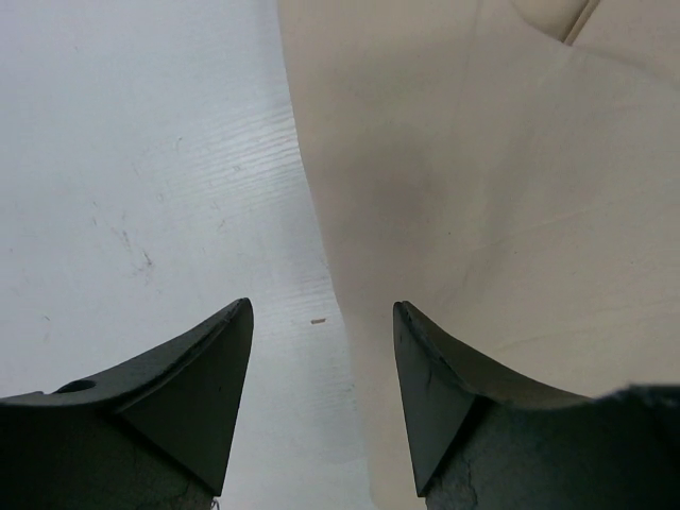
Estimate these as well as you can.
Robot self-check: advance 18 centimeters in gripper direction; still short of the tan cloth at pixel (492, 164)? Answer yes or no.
no

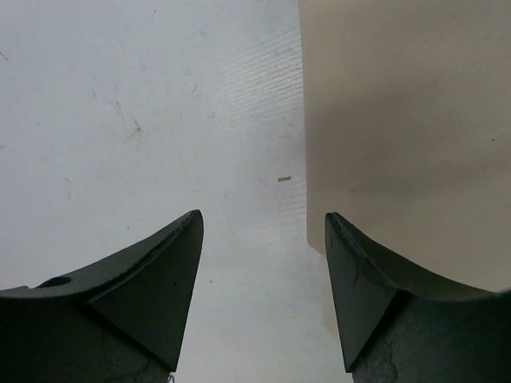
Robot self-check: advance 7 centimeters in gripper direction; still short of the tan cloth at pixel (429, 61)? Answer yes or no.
yes

